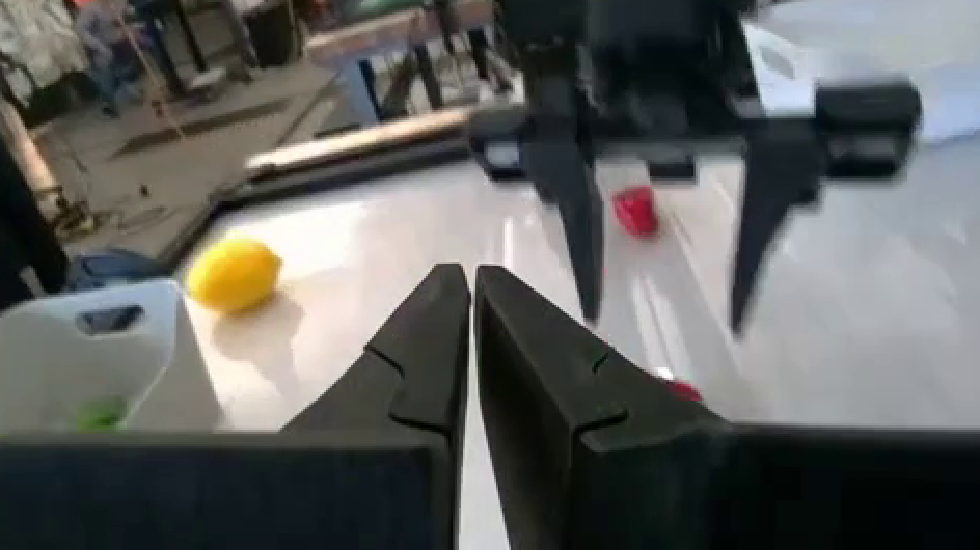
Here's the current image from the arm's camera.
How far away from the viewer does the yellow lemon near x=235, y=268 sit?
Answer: 49.2 cm
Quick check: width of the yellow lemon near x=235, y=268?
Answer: 6.1 cm
